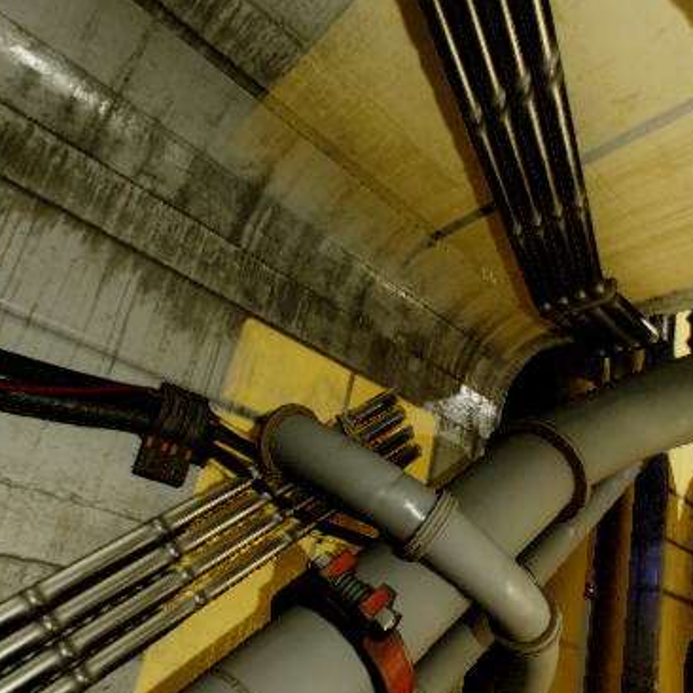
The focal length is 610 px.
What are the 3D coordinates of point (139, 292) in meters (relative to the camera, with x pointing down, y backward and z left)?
(-0.20, -2.69, 0.85)

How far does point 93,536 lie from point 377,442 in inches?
56.9

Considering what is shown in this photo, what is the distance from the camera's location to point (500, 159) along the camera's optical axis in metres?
2.62

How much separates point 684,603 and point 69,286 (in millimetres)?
5448

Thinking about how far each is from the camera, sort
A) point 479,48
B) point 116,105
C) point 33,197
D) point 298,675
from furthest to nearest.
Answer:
point 116,105
point 33,197
point 479,48
point 298,675

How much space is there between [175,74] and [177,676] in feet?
7.97

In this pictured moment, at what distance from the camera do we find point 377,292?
3442 millimetres

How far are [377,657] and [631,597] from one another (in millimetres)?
4029

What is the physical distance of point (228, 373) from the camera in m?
2.83

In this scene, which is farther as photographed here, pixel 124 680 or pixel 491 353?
pixel 491 353

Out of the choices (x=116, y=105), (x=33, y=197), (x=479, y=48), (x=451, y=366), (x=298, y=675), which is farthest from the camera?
(x=451, y=366)

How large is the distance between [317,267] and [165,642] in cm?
191

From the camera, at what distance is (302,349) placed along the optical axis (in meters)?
3.11

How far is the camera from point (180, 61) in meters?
2.70

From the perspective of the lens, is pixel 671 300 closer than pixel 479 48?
No

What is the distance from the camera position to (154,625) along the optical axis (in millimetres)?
2263

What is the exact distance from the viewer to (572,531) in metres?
3.49

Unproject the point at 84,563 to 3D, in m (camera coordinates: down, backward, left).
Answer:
(0.80, -2.20, 0.95)

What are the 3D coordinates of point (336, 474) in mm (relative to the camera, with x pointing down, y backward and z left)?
(515, -2355, 35)

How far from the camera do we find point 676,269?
302cm

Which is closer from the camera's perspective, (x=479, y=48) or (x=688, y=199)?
(x=479, y=48)

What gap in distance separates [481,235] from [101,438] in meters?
2.02

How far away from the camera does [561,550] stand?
338cm
